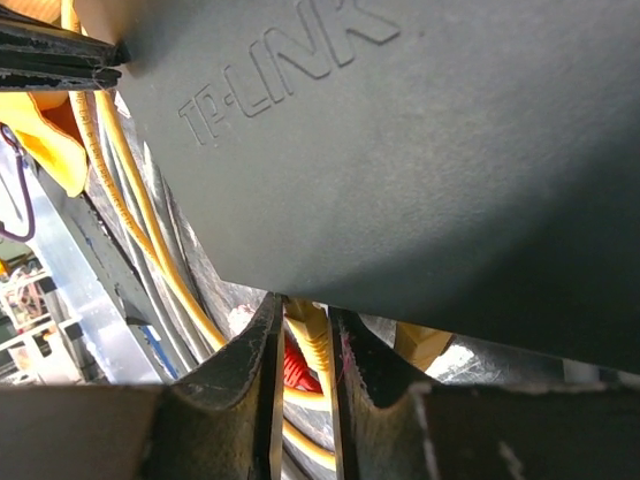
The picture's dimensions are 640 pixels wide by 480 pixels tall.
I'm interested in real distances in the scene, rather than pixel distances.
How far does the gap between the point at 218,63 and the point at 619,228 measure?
0.235ft

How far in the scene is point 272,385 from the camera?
104 millimetres

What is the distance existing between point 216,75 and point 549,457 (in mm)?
82

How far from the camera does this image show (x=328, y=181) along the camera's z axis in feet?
0.251

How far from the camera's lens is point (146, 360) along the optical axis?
44.8cm

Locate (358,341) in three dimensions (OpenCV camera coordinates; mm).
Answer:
(8, 22, 99)

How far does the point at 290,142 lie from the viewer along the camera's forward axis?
3.12 inches

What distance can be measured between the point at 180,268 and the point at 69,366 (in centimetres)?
89.9

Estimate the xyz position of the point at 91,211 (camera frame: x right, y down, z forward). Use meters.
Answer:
(-0.195, -0.025, 0.380)

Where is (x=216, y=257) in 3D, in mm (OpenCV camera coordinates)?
(-34, 6, 147)

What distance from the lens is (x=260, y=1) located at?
6.7cm

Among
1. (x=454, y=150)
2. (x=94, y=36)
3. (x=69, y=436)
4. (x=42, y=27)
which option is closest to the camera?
(x=69, y=436)

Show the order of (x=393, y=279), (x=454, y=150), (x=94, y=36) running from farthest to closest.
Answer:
(x=94, y=36)
(x=393, y=279)
(x=454, y=150)

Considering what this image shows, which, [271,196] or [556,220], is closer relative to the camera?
[556,220]

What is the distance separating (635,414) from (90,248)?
1.536 ft

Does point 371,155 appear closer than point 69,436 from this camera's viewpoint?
No

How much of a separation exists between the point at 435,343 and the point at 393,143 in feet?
0.217

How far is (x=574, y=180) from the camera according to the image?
0.044 meters

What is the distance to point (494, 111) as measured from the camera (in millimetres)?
47

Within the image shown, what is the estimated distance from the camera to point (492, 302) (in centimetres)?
6.1

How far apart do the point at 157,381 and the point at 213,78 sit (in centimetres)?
43.2

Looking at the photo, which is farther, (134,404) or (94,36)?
(94,36)

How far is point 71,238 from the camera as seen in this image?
1.608 feet
